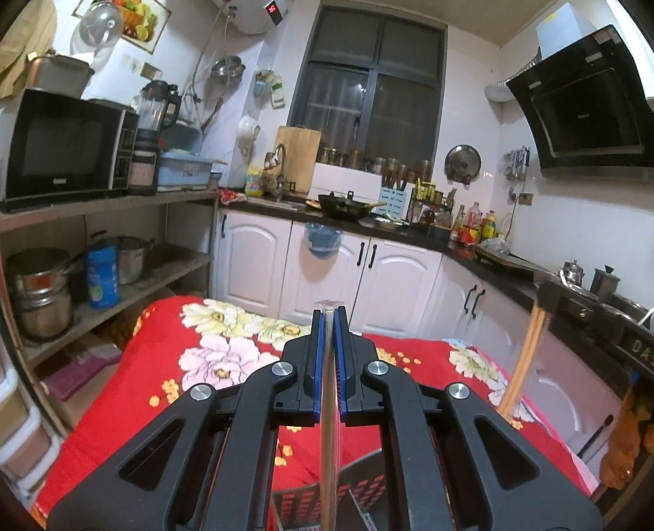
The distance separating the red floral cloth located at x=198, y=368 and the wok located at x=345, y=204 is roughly 1.09 meters.
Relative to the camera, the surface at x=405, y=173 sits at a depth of 1.74 meters.
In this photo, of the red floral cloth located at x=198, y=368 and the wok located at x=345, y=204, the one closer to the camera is the red floral cloth.
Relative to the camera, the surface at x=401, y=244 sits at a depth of 1.31 meters.
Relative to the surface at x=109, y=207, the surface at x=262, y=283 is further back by 0.87 meters.
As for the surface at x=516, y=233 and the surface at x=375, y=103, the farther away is the surface at x=375, y=103.
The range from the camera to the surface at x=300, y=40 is 1.48 meters.
